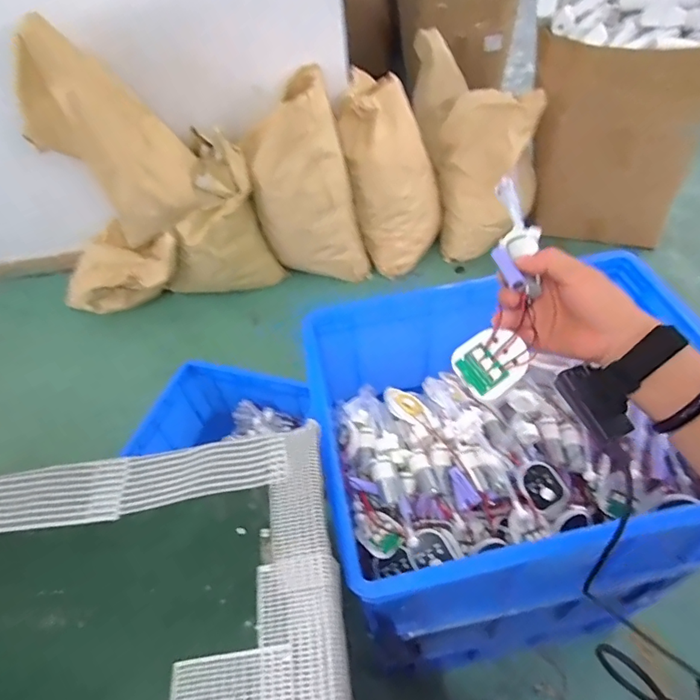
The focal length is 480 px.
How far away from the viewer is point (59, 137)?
1.412 meters

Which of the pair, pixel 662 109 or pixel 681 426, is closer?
pixel 681 426

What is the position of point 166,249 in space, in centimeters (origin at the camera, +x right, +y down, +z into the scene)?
(-61.8, -33.8, 162.2)

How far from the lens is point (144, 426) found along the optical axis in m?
1.177

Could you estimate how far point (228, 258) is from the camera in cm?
166.4

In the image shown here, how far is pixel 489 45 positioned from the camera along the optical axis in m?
2.290

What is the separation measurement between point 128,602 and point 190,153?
4.695ft

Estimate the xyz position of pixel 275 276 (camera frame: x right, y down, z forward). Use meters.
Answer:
(-0.280, -0.276, 1.815)

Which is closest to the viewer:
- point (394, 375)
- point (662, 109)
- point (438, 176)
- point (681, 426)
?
point (681, 426)

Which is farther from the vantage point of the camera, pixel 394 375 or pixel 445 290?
pixel 394 375

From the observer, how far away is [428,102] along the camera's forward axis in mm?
1742

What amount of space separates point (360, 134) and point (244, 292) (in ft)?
2.285

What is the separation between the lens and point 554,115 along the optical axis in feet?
5.005

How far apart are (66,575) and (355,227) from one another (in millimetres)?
1435

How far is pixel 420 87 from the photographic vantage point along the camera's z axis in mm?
1764

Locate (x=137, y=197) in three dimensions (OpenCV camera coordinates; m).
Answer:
(-0.671, -0.480, 1.519)

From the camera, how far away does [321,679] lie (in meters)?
0.378

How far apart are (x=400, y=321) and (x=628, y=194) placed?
4.273 ft

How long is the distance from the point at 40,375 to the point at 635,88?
2.198 meters

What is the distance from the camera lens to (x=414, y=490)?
61.6 cm

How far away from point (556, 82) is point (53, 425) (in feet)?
6.719

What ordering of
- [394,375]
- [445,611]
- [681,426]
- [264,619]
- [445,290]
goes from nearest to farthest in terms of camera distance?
1. [681,426]
2. [264,619]
3. [445,611]
4. [445,290]
5. [394,375]
